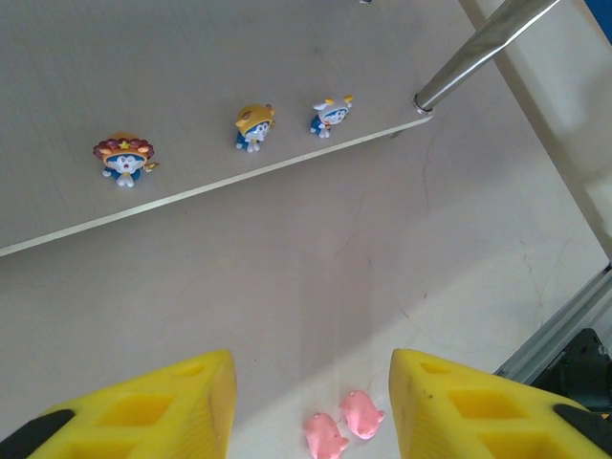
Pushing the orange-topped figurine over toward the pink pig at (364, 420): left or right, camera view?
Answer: Right
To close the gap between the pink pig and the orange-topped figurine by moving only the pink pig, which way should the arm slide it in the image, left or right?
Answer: Left
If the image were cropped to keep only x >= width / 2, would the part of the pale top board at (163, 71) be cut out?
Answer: Yes
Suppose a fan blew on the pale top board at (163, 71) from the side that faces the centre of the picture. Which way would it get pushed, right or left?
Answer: Left
